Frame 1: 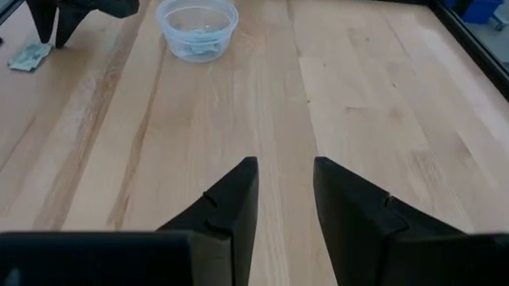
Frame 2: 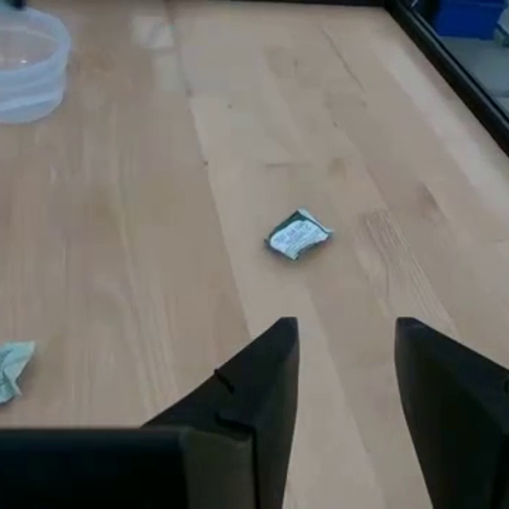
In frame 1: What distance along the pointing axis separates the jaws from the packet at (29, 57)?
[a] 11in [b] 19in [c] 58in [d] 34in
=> a
